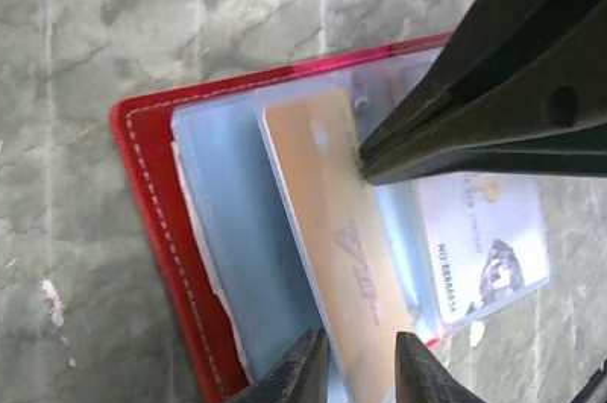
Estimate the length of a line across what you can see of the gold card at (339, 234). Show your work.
Physical span ~ 9.2 cm
Edge pixels: (302, 99), (385, 400)
Span in the image = sqrt((385 - 302)**2 + (400 - 99)**2) = 312 px
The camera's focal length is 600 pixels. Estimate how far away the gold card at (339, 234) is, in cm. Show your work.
Depth = focal length * physical span / span in the image = 600 * 9.2 / 312 = 17.7 cm
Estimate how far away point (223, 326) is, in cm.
14.8
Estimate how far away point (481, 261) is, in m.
0.21
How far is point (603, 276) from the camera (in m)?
0.32
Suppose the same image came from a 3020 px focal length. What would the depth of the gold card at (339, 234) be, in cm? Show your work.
Depth = focal length * physical span / span in the image = 3020 * 9.2 / 312 = 89.1 cm
